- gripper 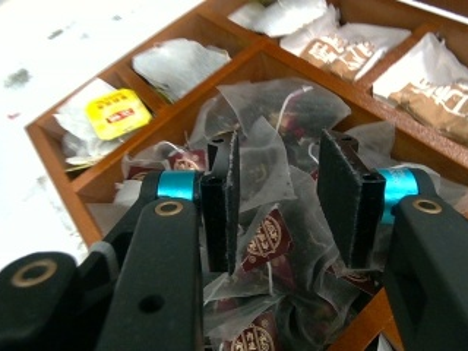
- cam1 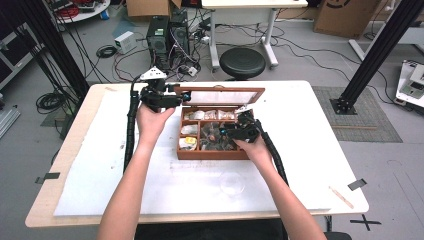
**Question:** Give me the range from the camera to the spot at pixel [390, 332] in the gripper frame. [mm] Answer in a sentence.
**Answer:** Measured from the camera, the spot at pixel [390, 332] in the gripper frame is 91 millimetres away.

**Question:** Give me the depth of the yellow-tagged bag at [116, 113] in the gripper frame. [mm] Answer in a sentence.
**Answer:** From the lens, the yellow-tagged bag at [116, 113] in the gripper frame is about 173 millimetres away.

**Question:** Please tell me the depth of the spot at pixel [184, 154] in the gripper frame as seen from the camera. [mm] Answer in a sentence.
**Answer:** Relative to the camera, the spot at pixel [184, 154] in the gripper frame sits at a depth of 142 millimetres.

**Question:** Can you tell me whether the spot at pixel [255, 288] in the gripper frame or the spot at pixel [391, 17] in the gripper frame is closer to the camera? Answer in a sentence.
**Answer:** Of the spot at pixel [255, 288] in the gripper frame and the spot at pixel [391, 17] in the gripper frame, the camera is closer to the spot at pixel [255, 288] in the gripper frame.

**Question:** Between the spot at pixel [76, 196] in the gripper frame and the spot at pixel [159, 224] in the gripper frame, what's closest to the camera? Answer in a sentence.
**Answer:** Out of the spot at pixel [76, 196] in the gripper frame and the spot at pixel [159, 224] in the gripper frame, closest to the camera is the spot at pixel [159, 224] in the gripper frame.

